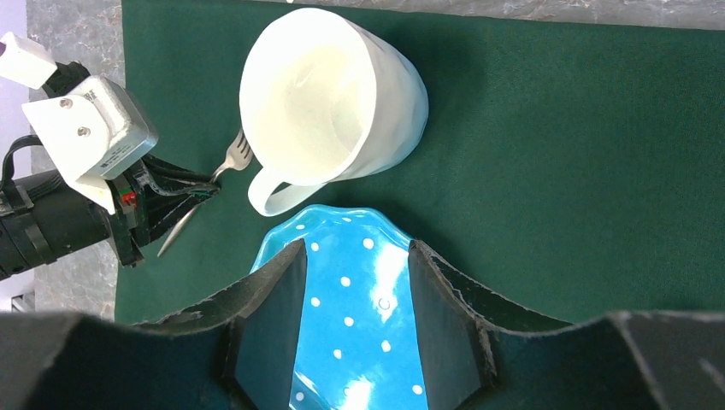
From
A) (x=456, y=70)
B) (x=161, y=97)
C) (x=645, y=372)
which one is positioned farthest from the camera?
(x=161, y=97)

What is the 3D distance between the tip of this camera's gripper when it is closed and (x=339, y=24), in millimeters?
108

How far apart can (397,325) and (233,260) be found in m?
0.18

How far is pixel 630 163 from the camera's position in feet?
0.64

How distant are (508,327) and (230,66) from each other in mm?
331

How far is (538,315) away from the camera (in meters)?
0.07

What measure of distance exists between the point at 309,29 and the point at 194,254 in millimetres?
286

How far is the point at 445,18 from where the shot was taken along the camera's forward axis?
0.760ft

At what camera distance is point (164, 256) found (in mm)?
416

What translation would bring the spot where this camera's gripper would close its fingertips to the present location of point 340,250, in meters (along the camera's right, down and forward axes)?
(-0.014, 0.017, 0.135)

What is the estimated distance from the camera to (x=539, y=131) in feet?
0.70

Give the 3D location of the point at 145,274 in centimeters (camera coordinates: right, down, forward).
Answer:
(-25.7, 8.2, 44.0)

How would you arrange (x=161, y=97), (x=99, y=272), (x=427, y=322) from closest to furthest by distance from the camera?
1. (x=427, y=322)
2. (x=161, y=97)
3. (x=99, y=272)

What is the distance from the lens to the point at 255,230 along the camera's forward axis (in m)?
0.34

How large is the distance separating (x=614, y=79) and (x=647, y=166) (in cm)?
4.9

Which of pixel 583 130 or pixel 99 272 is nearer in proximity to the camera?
pixel 583 130

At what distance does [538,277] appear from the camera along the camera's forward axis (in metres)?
0.23

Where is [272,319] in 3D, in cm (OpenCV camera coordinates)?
(-2.1, 2.7, 8.8)

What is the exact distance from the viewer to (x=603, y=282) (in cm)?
20.9

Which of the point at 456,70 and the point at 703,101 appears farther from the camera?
the point at 456,70

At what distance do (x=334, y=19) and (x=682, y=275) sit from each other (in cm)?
21.9

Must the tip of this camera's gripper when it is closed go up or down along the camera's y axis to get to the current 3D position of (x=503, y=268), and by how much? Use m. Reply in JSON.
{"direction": "down", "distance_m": 0.023}

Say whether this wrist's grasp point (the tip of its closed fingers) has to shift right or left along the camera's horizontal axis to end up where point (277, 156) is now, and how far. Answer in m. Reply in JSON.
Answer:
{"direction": "left", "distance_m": 0.045}

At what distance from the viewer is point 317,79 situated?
9.47 inches

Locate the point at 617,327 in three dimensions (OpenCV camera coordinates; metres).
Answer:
(0.023, 0.011, 0.033)

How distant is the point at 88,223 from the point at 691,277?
1.170ft

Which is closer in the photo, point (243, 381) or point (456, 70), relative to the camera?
point (243, 381)
